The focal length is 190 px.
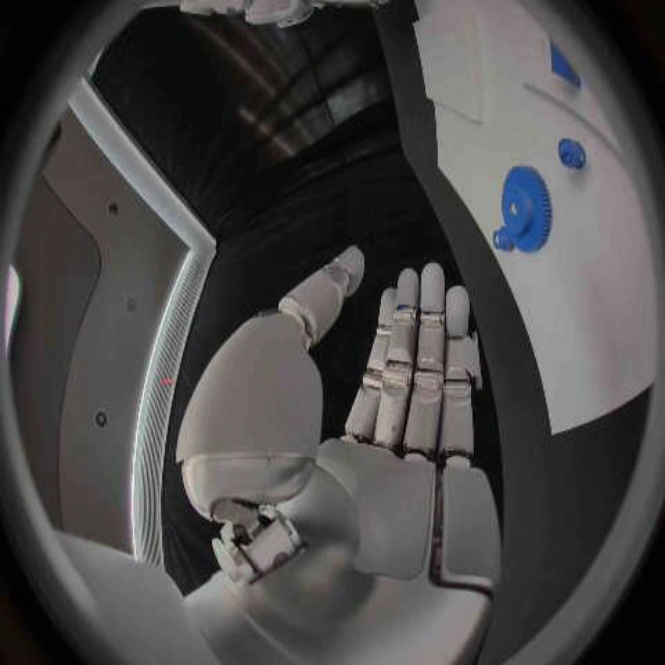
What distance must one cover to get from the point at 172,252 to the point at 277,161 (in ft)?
3.214

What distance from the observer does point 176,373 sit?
3.261ft

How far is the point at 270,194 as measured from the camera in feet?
3.785

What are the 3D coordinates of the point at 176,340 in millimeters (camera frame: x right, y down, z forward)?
(-1096, 44, 1029)

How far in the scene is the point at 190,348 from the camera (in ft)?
3.370

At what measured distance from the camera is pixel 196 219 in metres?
1.227

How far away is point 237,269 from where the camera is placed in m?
1.054

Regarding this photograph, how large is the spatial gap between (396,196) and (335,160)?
0.487 m

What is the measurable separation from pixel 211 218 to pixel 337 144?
1149 mm

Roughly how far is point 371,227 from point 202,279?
1.281 meters

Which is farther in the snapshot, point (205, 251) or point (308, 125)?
point (205, 251)

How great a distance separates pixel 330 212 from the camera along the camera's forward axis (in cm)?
85.6

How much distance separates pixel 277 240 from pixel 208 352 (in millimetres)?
637

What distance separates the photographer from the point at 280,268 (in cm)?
86.5

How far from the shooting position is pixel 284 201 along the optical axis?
109.8 centimetres

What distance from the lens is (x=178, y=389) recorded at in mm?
963

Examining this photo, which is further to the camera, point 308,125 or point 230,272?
point 230,272

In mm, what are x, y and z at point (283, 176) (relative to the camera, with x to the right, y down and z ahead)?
(-338, -822, 1051)

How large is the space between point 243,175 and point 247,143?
0.685 feet

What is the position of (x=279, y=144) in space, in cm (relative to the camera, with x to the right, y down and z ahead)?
(-32.7, -88.6, 87.0)

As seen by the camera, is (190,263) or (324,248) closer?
(324,248)
